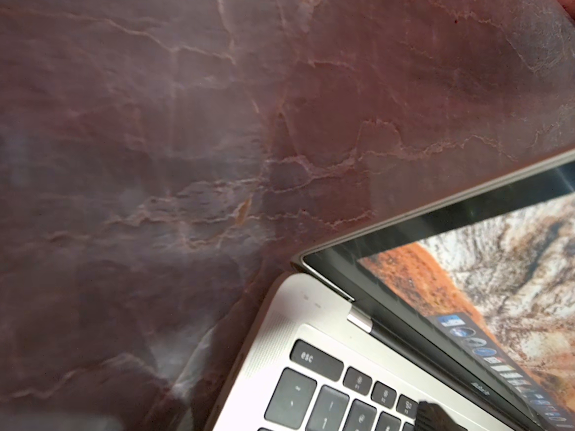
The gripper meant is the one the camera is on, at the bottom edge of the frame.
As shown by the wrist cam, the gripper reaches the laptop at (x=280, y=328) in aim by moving up.
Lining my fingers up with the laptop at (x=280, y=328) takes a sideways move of 8mm to the left.
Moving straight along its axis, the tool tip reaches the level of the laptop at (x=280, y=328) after 22mm.
